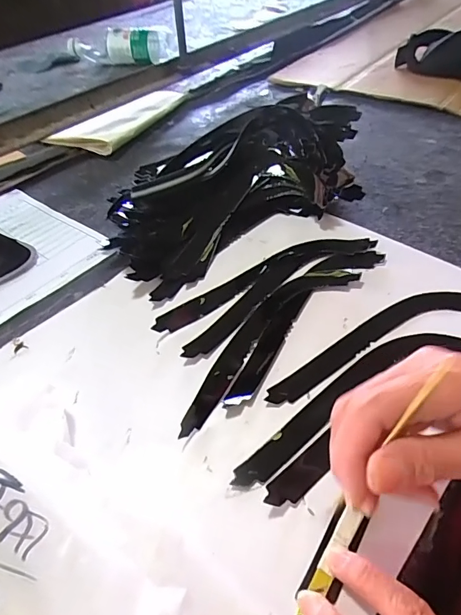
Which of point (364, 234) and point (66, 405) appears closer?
point (66, 405)

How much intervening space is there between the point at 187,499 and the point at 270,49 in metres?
0.915

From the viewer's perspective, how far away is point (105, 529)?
0.747ft

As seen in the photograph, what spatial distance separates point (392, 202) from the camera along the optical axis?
47.3 centimetres

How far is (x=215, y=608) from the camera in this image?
214 mm

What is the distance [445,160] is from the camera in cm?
52.6

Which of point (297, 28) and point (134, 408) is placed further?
point (297, 28)

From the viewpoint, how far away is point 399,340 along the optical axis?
1.111 feet

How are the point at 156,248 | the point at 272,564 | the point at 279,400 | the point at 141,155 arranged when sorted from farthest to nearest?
the point at 141,155
the point at 156,248
the point at 279,400
the point at 272,564

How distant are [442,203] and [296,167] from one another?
16.4 cm

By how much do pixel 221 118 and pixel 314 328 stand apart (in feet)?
1.573

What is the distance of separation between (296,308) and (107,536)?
0.724 feet

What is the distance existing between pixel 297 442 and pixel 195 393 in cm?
8.2

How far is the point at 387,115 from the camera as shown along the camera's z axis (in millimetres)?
632

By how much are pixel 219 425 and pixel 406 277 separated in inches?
8.45

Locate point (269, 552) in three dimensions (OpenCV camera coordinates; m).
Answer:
(0.021, 0.135, 0.240)

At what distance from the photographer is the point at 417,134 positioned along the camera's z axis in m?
0.580

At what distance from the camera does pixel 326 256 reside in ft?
1.350

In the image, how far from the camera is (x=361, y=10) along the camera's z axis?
3.340ft

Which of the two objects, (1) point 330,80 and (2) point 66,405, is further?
(1) point 330,80

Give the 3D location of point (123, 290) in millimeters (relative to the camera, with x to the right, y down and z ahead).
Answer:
(-100, -16, 408)

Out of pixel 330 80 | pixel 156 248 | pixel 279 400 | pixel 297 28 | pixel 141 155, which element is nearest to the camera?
pixel 279 400

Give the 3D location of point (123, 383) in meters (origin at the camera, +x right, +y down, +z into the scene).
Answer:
(-0.081, 0.058, 0.332)
